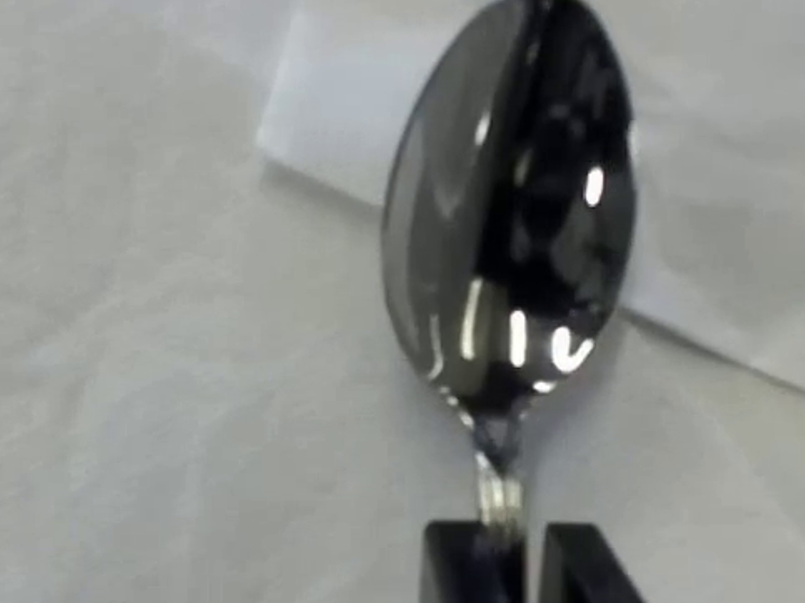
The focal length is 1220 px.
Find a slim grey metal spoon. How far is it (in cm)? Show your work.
Position in the image: (506, 216)
Opposite edges: (381, 240), (626, 267)
Span in pixels = √((626 - 381)² + (267 - 240)²) = 246 px
True span ≈ 3.4 cm
Distance = focal length · true span / span in pixels = 1220 · 3.4 / 246 = 16.9 cm
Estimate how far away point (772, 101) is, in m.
0.186
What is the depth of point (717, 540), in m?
0.200
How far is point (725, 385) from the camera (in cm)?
19.5
